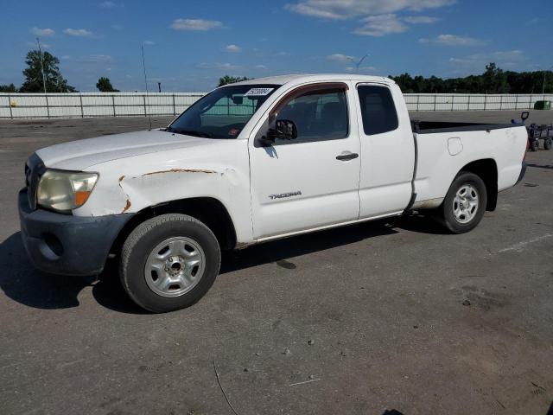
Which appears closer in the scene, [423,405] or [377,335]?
[423,405]

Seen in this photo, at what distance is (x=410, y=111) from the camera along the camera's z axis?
50062 mm

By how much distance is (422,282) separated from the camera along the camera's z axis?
4.32m

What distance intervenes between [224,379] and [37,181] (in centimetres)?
205

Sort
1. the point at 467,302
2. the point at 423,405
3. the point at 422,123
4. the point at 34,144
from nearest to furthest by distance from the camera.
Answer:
1. the point at 423,405
2. the point at 467,302
3. the point at 422,123
4. the point at 34,144

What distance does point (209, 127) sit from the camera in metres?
4.43

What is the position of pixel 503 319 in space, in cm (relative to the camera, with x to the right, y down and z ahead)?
(175, 86, 362)

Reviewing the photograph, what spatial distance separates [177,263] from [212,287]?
657 mm

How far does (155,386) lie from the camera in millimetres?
2793

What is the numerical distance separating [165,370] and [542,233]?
4949 mm

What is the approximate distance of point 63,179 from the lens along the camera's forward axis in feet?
11.1

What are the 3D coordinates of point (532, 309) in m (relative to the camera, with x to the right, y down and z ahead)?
(2.07, 0.82, 3.80)

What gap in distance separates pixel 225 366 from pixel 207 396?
12.5 inches

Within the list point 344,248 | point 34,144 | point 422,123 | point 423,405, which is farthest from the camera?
point 34,144

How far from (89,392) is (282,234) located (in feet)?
6.82

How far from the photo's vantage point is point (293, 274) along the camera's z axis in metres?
4.50

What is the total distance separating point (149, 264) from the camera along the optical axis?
11.6 ft

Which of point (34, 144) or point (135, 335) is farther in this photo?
point (34, 144)

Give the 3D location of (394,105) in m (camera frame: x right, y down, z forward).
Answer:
(1.24, -1.08, 4.94)

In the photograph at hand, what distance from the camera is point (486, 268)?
4.67m

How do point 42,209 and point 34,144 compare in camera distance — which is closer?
point 42,209

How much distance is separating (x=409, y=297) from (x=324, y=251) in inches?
53.6

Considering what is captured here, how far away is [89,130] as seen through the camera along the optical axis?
25.8 m
